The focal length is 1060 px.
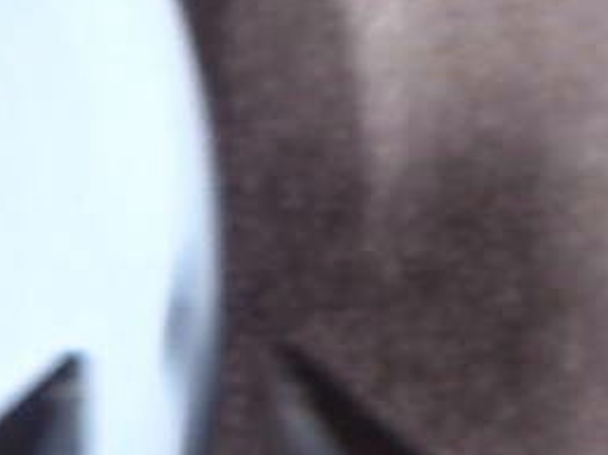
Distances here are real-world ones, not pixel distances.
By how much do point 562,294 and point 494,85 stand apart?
0.093ft

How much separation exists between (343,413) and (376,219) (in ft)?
0.134

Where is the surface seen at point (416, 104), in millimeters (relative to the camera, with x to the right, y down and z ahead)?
(15, -17, 146)

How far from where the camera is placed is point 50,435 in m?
0.103

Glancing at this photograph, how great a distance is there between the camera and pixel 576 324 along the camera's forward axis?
0.138m

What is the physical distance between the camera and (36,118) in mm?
162

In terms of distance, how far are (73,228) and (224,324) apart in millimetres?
28

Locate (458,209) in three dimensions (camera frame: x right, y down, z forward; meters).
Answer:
(0.020, -0.002, 0.144)

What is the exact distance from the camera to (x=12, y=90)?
0.537ft

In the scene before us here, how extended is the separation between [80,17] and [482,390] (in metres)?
0.080

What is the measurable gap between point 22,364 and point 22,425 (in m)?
0.059

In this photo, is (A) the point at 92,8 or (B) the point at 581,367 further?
(A) the point at 92,8

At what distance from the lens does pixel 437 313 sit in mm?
144

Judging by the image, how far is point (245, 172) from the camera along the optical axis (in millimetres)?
155

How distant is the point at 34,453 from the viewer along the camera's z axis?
9.9 cm

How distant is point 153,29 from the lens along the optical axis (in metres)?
0.155

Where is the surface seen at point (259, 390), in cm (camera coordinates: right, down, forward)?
(-0.6, 2.3, 15.3)

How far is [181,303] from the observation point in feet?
0.498

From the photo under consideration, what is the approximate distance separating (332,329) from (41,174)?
52mm
